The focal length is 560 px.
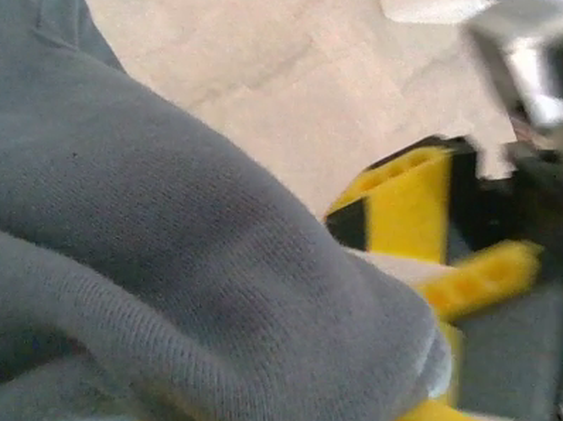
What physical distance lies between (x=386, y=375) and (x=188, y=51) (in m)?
0.329

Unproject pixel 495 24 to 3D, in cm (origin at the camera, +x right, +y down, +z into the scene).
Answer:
(7.1, -6.2, 17.9)

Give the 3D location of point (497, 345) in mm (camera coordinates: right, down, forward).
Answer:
(65, 41, 168)

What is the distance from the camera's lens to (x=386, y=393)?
0.227ft

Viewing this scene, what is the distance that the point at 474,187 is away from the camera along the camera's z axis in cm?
24.8

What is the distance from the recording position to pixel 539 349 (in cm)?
16.9

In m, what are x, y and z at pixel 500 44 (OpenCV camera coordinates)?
(0.070, -0.053, 0.173)

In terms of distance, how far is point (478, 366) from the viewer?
171 mm

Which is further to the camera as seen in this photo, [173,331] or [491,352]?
[491,352]

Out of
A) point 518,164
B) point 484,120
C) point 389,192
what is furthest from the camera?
point 484,120

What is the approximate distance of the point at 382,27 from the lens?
20.50 inches

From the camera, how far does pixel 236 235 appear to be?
8.0cm

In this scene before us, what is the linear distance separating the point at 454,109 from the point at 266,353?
0.558 metres

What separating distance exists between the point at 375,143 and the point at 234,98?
0.491ft

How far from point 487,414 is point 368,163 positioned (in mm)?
306

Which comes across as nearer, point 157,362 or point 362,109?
point 157,362

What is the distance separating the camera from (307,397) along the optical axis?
66 mm

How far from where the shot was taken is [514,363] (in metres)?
0.171

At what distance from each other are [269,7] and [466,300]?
32.3cm

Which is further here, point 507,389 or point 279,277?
point 507,389

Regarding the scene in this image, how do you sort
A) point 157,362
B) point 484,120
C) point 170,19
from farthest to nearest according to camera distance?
point 484,120 → point 170,19 → point 157,362

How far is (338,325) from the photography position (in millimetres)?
72

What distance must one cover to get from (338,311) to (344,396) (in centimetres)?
1.1
